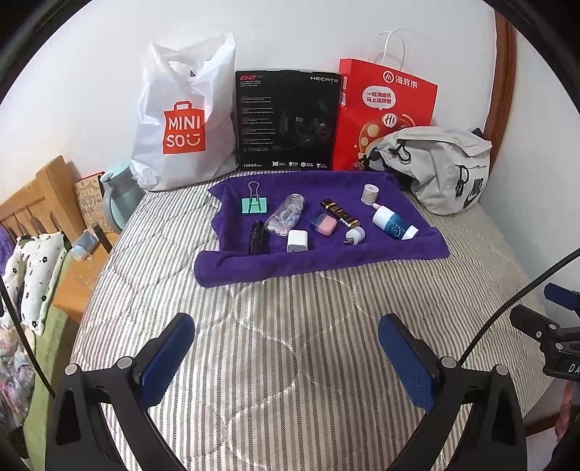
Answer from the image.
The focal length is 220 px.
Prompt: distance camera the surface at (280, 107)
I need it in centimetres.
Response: About 37.9 centimetres.

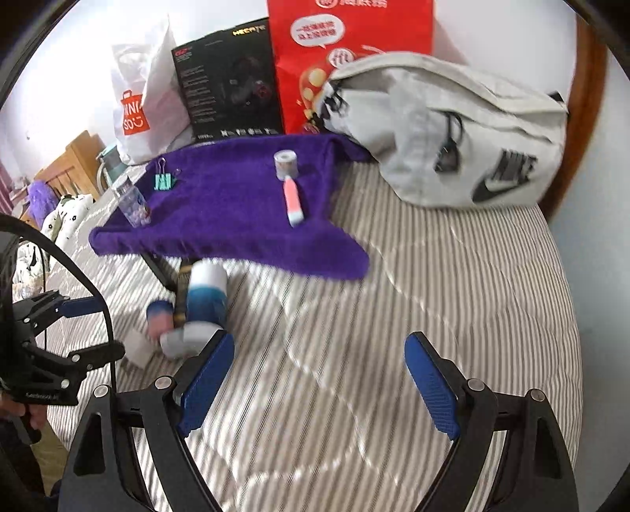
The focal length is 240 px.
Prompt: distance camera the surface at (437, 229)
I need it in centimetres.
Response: About 25.3 centimetres.

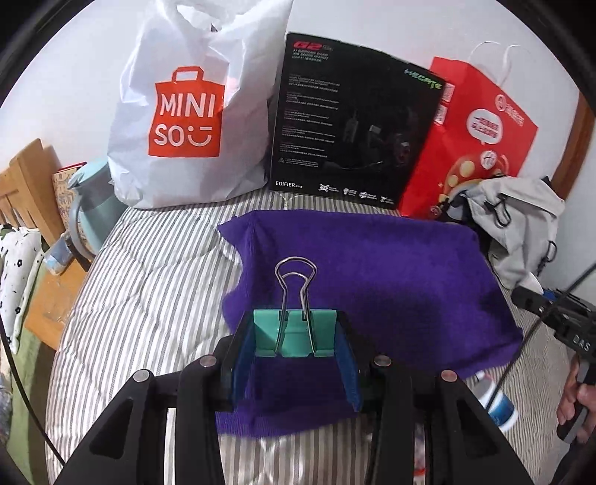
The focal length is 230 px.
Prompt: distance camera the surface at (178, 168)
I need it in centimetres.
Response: About 22.5 centimetres.

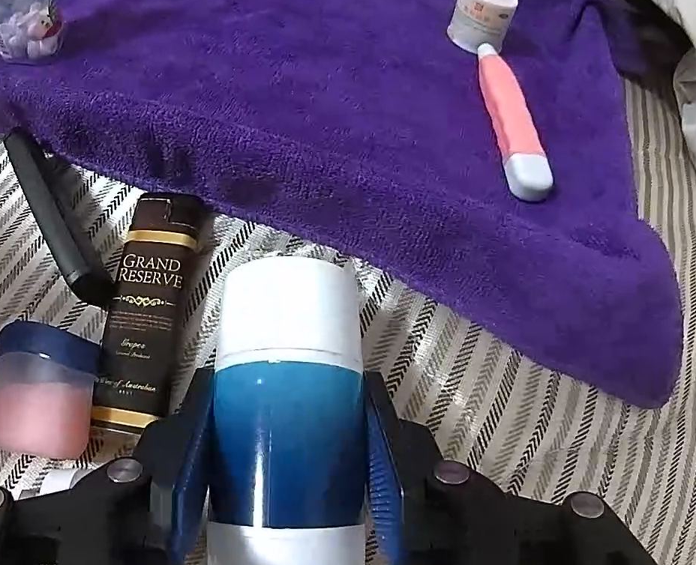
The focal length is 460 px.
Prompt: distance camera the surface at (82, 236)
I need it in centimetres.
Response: About 12.3 centimetres.

